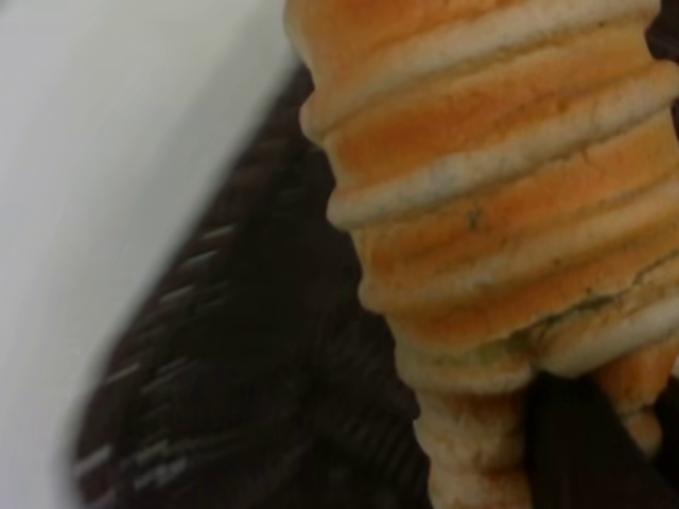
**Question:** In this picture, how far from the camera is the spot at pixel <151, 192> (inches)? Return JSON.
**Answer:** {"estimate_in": 12.7}

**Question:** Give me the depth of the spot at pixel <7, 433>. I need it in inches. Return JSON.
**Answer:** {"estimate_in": 12.2}

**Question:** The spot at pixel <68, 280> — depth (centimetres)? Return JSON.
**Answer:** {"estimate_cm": 32.0}

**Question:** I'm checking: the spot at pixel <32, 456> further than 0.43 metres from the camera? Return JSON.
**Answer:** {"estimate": false}

